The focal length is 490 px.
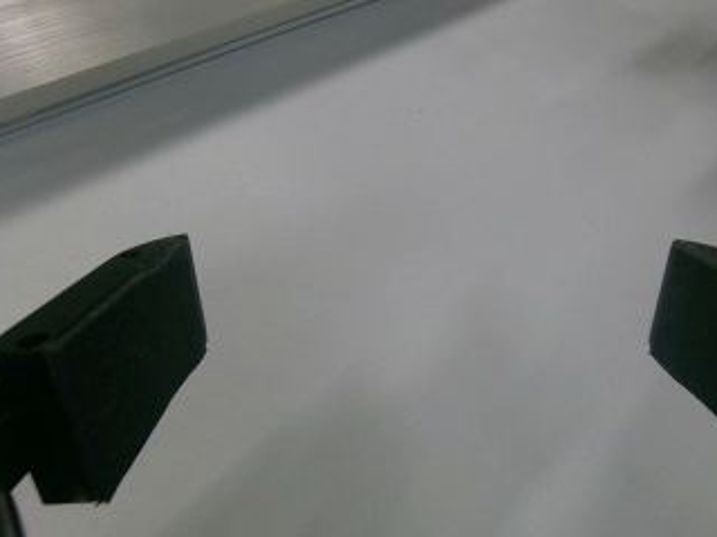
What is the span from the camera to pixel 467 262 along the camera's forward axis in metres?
0.17

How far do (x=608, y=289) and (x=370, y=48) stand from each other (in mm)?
175

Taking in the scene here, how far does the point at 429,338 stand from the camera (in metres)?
0.15

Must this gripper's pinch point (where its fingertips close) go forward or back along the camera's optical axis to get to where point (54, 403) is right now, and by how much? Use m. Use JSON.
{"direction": "back", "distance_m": 0.047}

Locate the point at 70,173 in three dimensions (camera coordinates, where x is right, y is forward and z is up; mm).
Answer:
(-109, 193, 36)

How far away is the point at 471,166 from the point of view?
206mm

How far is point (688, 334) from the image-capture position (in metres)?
0.08

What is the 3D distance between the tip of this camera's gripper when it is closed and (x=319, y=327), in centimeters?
5.9

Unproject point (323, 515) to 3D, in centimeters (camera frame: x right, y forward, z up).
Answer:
(-0.9, 12.2, -6.2)

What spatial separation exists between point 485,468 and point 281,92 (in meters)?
0.18

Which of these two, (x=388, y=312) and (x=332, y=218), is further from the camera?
(x=332, y=218)

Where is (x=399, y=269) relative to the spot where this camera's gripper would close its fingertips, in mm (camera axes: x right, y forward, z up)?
(2, 64, -5)

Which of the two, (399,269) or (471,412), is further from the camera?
(399,269)

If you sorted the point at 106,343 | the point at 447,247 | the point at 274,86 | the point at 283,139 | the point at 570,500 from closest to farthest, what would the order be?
the point at 106,343 → the point at 570,500 → the point at 447,247 → the point at 283,139 → the point at 274,86

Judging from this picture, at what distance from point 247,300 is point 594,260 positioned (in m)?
0.13

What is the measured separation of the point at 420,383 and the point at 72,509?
9.4cm

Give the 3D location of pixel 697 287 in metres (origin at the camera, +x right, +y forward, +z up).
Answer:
(0.059, 0.080, -0.003)

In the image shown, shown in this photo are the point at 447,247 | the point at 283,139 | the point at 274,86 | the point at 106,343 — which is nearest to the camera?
the point at 106,343

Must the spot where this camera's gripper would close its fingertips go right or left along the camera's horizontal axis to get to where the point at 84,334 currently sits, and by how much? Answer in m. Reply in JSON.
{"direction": "left", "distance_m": 0.047}

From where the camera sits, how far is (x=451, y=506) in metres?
0.12

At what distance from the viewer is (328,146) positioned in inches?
8.23

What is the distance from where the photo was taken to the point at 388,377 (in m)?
0.15

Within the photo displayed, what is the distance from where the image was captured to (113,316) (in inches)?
2.74

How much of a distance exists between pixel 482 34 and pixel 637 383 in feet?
0.70

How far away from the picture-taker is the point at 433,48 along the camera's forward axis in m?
0.26

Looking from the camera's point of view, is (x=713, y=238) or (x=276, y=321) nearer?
(x=276, y=321)

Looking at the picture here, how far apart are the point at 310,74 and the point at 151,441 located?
181 millimetres
